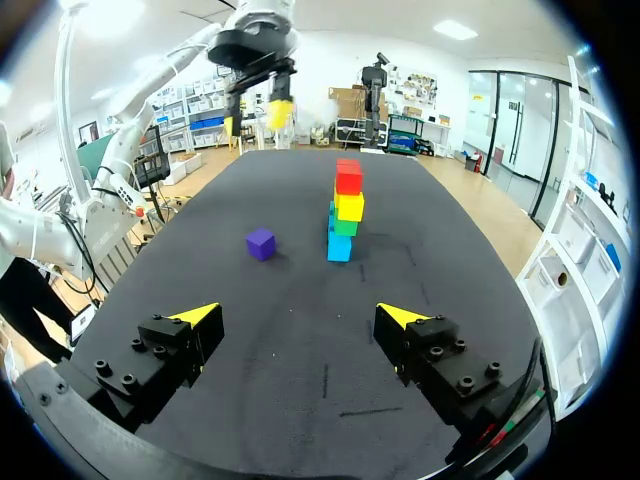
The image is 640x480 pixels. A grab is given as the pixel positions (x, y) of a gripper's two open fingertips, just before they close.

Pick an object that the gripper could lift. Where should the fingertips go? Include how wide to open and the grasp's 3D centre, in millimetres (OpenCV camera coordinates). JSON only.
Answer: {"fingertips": [[240, 246], [285, 249]], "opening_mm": 70, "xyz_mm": [-64, 22, 306]}

